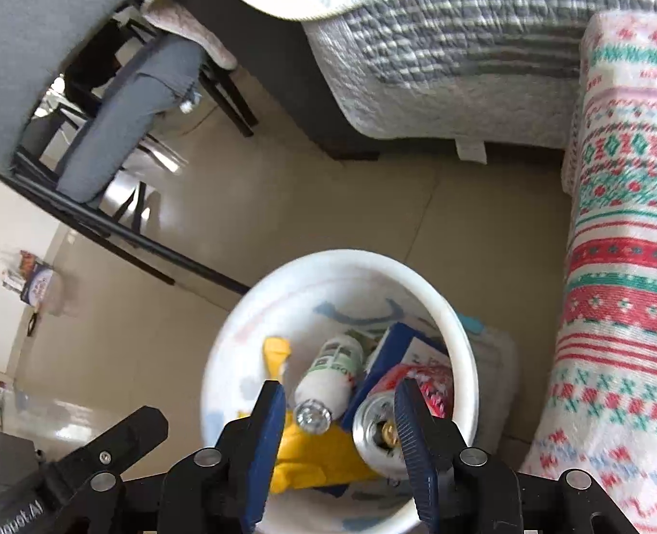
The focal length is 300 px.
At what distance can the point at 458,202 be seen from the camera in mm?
558

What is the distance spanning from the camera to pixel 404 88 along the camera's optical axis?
42.7 cm

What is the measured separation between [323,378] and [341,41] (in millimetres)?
419

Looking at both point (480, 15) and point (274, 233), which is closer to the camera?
point (480, 15)

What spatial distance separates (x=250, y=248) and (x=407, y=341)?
61.9 centimetres

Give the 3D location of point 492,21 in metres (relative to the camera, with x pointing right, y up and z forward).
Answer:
(0.176, 0.274, 0.269)

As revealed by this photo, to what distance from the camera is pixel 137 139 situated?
1.453ft

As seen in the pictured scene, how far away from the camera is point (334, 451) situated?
0.212 metres

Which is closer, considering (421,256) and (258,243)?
(421,256)

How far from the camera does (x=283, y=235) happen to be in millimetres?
748

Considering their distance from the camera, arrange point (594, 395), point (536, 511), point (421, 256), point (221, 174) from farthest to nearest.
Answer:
1. point (221, 174)
2. point (421, 256)
3. point (594, 395)
4. point (536, 511)

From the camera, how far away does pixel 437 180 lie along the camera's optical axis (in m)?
0.602

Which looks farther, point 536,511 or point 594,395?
point 594,395

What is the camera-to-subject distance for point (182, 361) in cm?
75.0

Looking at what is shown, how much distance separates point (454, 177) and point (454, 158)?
0.152ft

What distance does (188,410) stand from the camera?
680mm

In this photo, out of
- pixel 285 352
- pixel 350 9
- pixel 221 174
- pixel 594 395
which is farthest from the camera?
pixel 221 174

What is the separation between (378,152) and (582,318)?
62.5 cm

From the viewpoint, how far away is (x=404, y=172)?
0.650 metres

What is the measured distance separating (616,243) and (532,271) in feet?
1.184

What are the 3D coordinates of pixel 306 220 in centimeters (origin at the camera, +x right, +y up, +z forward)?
(-4.8, 10.1, 73.1)

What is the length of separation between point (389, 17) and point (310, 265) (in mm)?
326

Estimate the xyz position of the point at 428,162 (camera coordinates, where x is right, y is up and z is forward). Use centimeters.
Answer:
(19.5, 20.8, 62.8)
